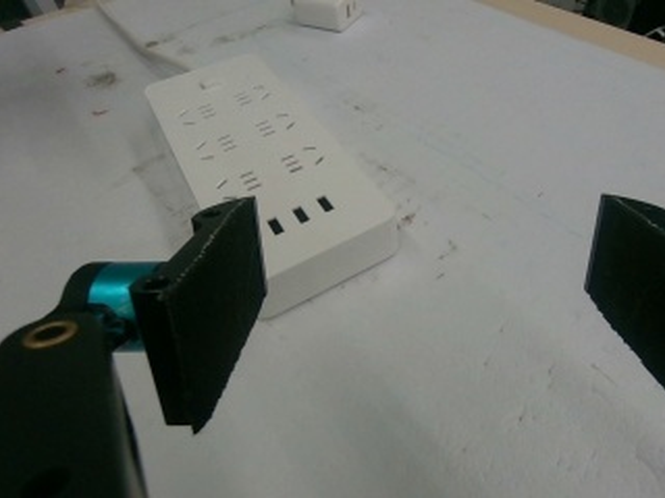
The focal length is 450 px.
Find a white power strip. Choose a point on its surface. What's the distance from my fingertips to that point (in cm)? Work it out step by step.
Where the fingertips would meet: pixel (425, 274), depth ~ 11.2 cm
White power strip: pixel (254, 148), depth ~ 27.1 cm
Forward = object depth - fingertip depth = 27.1 - 11.2 = 15.9 cm
Right of the fingertips ~ -9.0 cm
Down from the fingertips ~ -6.7 cm
Distance = sqrt(forward**2 + right**2 + down**2) = sqrt(15.9**2 + (-9.0)**2 + (-6.7)**2) = 19.5 cm
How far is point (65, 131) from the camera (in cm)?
34.5
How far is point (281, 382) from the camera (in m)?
0.205
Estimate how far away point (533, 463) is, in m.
0.178
